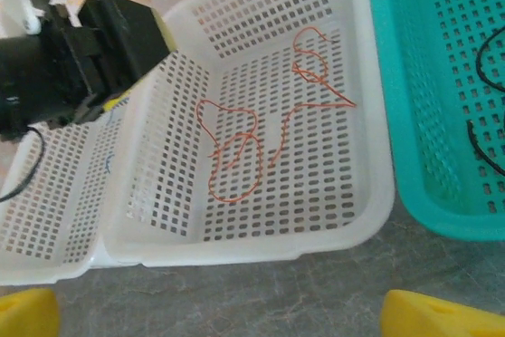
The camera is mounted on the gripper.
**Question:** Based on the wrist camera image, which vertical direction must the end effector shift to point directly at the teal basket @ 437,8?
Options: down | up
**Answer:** up

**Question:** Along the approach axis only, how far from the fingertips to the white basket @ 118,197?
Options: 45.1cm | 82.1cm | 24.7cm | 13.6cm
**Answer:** 24.7cm

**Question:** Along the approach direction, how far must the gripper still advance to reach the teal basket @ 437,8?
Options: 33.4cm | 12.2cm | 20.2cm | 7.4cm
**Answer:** 33.4cm

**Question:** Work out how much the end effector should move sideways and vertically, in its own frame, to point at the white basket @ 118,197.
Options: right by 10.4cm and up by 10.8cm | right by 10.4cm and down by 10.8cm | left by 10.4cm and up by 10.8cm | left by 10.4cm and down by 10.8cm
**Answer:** left by 10.4cm and down by 10.8cm

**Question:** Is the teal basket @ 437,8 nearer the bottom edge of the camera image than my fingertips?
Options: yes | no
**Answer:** no

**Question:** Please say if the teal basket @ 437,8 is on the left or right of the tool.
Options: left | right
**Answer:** right

